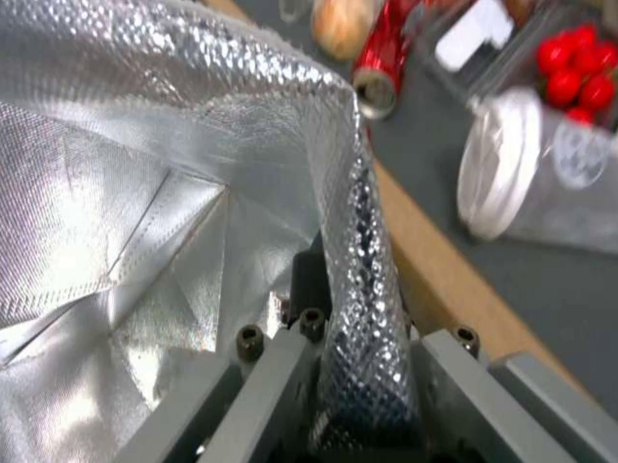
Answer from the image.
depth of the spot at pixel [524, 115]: 8.3 in
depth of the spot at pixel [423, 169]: 12.0 in
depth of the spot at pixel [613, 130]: 11.0 in
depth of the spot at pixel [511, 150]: 8.2 in
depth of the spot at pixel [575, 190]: 8.2 in
